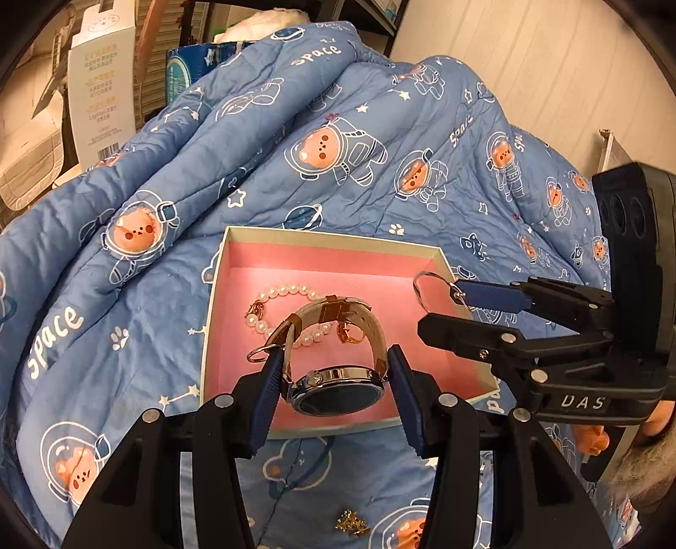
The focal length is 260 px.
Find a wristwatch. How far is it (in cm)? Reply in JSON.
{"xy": [334, 390], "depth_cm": 9.4}
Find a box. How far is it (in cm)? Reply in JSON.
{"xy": [376, 271], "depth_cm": 25.8}
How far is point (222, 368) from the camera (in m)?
0.166
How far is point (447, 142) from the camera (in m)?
0.306
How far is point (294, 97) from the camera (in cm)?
22.1
